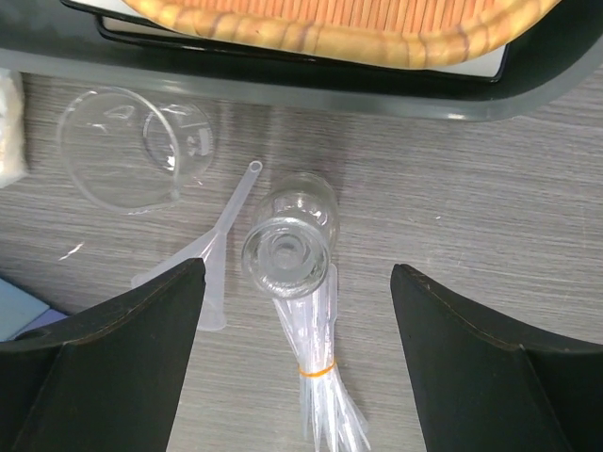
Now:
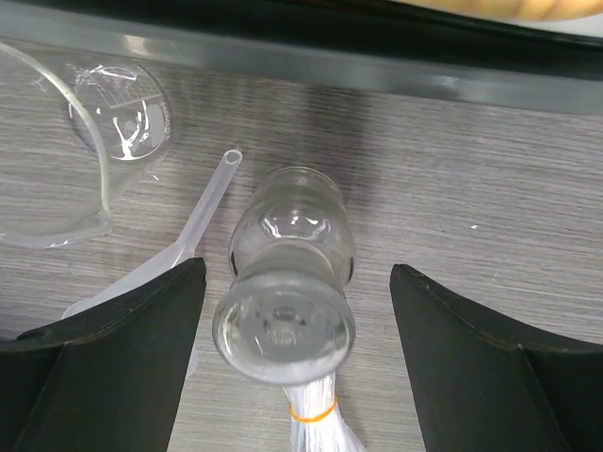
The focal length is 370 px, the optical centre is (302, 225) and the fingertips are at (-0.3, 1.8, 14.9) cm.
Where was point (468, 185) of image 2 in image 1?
[430, 185]
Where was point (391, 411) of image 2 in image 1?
[385, 382]
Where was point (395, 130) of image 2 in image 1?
[372, 145]
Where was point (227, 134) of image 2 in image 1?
[252, 150]
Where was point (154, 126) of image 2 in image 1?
[203, 143]
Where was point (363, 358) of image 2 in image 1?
[359, 331]
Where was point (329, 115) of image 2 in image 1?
[324, 135]
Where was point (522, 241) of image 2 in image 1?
[478, 229]
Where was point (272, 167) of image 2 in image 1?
[284, 173]
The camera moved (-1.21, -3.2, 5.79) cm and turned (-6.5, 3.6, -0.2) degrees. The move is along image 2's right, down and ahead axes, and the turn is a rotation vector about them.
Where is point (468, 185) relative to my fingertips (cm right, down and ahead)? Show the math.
In image 1: (430, 185)
Lens distortion: small
With the camera's turn undone = (430, 185) rotated by (6.5, -3.6, 0.2) degrees = (407, 143)
Shift in x = 407 - 468 = -61 px
Pixels from centre = 407 - 302 = 105 px
Depth = (focal length * move right - pixels from centre * move ahead) / shift = (370 * (-1.21) - 105 * 5.79) / (-61) = (-447.7 - 607.95) / (-61) = -1055.65 / (-61) = 17.3 cm
Right of the camera = (x - centre x) * depth / focal length = (468 - 302) * 17.3 / 370 = 7.8 cm
Down from the camera = (y - centre y) * depth / focal length = (185 - 225) * 17.3 / 370 = -1.9 cm
Offset = (right, down, depth) - fingertips = (7.8, -1.9, 17.3) - (-0.3, 1.8, 14.9) = (8.1, -3.7, 2.4) cm
Between the fingers? no
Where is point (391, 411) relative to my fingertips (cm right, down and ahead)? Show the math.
In image 1: (385, 382)
Lens distortion: small
With the camera's turn undone = (385, 382) rotated by (6.5, -3.6, 0.2) degrees = (358, 333)
Shift in y = 333 - 411 = -78 px
Pixels from centre = 333 - 225 = 108 px
Depth = (focal length * move down - pixels from centre * move ahead) / shift = (370 * (-3.2) - 108 * 5.79) / (-78) = (-1184 - 625.32) / (-78) = -1809.32 / (-78) = 23.2 cm
Right of the camera = (x - centre x) * depth / focal length = (391 - 302) * 23.2 / 370 = 5.6 cm
Down from the camera = (y - centre y) * depth / focal length = (411 - 225) * 23.2 / 370 = 11.7 cm
Offset = (right, down, depth) - fingertips = (5.6, 11.7, 23.2) - (-0.3, 1.8, 14.9) = (5.9, 9.9, 8.3) cm
Between the fingers? no
